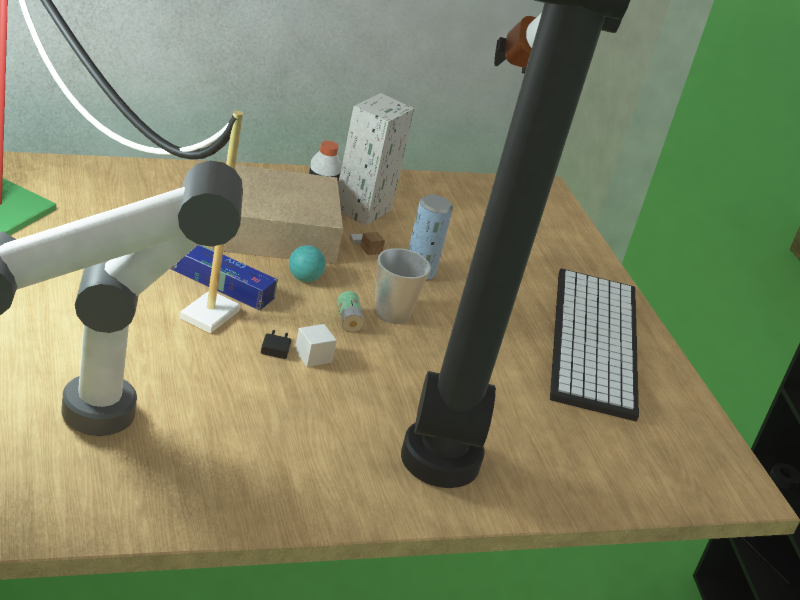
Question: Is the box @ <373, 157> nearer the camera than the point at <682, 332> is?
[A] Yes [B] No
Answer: [A]

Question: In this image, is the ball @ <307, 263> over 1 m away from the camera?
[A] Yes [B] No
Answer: [A]

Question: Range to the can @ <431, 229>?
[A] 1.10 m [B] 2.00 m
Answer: [B]

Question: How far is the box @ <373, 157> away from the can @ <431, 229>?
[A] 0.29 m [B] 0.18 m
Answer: [B]

